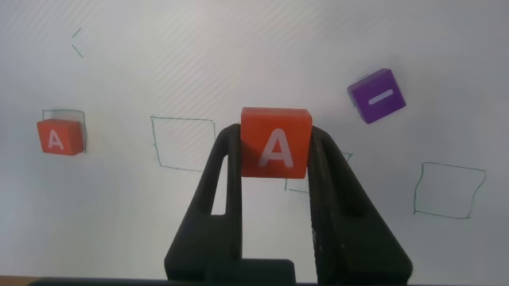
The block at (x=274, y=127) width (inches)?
1.1 inches
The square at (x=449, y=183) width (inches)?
1.9 inches
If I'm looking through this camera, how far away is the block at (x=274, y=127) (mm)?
110 millimeters
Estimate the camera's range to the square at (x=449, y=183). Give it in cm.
21.5 centimeters
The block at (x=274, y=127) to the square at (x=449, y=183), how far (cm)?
19.2 centimeters
